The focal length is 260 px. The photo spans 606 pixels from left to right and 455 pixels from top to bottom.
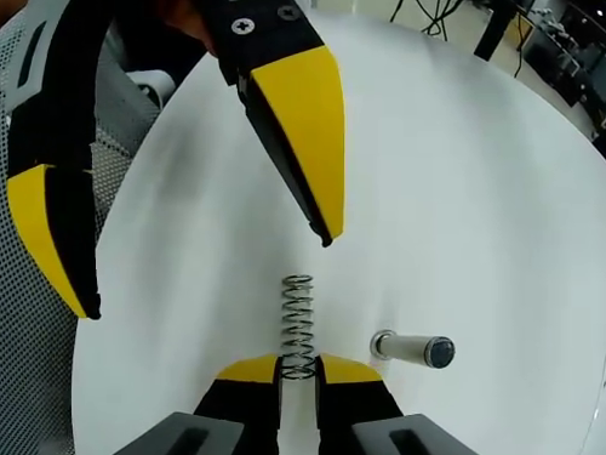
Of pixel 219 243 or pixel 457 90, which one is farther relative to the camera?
pixel 457 90

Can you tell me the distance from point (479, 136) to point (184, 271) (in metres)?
0.268

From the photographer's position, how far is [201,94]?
18.9cm

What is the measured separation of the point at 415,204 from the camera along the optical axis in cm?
15.6

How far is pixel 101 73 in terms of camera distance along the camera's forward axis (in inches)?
4.93

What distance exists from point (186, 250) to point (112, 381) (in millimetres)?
97

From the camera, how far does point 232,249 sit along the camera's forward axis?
138 mm

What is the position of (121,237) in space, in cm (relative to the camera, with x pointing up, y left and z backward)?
(-0.4, 11.6, -13.6)

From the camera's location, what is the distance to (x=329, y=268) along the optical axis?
13.7cm

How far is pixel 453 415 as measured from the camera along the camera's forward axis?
10.5 cm

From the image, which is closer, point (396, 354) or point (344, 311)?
point (396, 354)

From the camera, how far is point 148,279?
127 millimetres

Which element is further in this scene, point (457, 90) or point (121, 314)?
point (457, 90)

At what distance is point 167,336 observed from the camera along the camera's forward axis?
0.381 ft

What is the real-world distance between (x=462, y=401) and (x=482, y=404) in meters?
0.022

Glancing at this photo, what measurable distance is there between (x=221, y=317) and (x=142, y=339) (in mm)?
51

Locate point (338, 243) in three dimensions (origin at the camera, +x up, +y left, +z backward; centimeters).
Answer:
(-0.9, -2.0, -14.3)

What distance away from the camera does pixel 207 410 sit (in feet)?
0.191

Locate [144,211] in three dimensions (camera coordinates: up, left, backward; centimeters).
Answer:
(1.2, 10.2, -14.4)

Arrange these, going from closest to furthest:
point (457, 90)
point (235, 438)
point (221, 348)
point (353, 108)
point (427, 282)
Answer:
1. point (235, 438)
2. point (221, 348)
3. point (427, 282)
4. point (353, 108)
5. point (457, 90)

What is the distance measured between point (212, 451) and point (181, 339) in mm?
89

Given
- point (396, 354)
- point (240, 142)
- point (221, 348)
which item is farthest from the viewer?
point (240, 142)

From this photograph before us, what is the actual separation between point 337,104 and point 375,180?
0.369 ft
